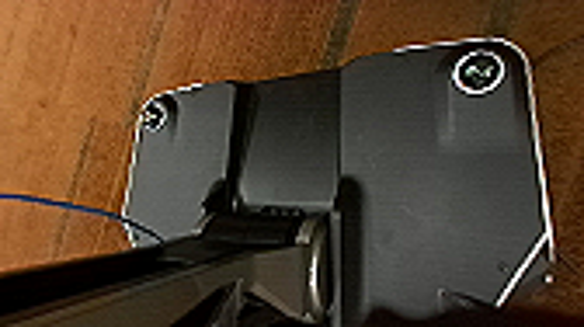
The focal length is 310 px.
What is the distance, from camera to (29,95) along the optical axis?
1.257 metres

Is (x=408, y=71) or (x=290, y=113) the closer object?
(x=408, y=71)

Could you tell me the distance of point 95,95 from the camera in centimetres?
109.4

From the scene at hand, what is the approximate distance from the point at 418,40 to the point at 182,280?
0.696 m

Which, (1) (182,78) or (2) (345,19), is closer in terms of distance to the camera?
(2) (345,19)

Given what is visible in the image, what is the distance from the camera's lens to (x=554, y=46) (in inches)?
23.74

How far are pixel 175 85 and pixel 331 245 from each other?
2.475 feet

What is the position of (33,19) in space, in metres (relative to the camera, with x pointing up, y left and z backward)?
(0.603, 1.078, -1.308)

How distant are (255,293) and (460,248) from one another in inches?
9.66

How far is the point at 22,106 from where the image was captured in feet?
4.169

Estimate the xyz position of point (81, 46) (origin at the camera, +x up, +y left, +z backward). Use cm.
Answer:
(42.9, 77.1, -115.4)

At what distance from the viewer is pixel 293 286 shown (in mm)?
333

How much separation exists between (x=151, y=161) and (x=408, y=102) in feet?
1.509

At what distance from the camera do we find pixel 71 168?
1.105m

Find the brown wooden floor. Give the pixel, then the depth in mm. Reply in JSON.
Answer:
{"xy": [74, 92], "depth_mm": 1144}

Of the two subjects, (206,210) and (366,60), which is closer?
(366,60)

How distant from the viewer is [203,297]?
204mm

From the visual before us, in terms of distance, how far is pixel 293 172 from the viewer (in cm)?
49.0
